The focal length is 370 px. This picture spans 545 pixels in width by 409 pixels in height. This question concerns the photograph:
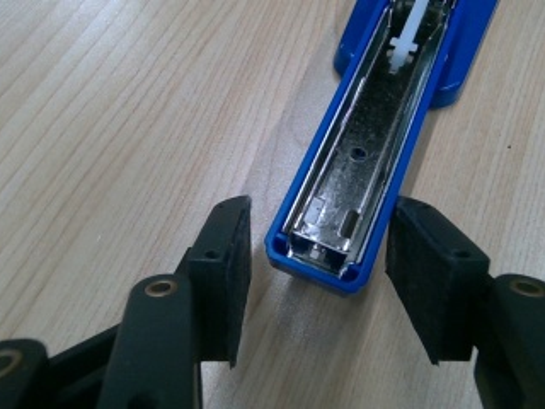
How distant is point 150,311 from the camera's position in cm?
6.1

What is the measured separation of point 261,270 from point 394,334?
0.150ft

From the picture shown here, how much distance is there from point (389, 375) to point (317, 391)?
0.071 ft

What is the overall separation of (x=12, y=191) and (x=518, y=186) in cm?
18.1

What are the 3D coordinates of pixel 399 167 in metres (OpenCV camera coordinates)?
(0.034, -0.010, 0.097)

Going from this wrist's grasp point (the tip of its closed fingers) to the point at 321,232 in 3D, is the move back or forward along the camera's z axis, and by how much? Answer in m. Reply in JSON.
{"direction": "back", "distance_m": 0.017}

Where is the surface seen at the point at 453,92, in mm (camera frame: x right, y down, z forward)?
(66, -41, 132)

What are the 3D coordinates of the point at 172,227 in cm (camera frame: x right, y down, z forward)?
(-3.4, 0.8, 12.8)

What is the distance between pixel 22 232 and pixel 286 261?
0.100 m

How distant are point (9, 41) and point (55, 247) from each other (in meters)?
0.101

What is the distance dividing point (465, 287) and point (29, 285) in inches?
5.13

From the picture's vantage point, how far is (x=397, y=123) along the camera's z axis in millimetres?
102

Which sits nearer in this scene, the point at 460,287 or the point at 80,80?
the point at 460,287

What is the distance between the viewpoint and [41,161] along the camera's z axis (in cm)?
14.1

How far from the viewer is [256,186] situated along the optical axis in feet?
0.433

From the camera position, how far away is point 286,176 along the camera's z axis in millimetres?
132

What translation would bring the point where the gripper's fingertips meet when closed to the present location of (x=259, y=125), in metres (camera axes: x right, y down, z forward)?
(-0.012, -0.025, 0.033)

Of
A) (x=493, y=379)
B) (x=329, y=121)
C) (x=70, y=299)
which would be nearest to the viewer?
(x=493, y=379)

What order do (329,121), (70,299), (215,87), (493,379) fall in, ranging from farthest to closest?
1. (215,87)
2. (70,299)
3. (329,121)
4. (493,379)

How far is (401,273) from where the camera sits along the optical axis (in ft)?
0.296

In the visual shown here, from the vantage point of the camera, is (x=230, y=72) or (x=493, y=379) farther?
(x=230, y=72)

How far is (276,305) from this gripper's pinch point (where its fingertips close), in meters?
0.038

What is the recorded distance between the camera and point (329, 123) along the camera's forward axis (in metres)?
0.101

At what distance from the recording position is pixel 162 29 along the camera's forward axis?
0.527 feet

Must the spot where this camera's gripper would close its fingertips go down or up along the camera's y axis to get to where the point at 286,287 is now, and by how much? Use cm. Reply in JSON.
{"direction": "down", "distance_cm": 3.1}

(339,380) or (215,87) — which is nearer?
(339,380)

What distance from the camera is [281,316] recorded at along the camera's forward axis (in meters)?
0.116
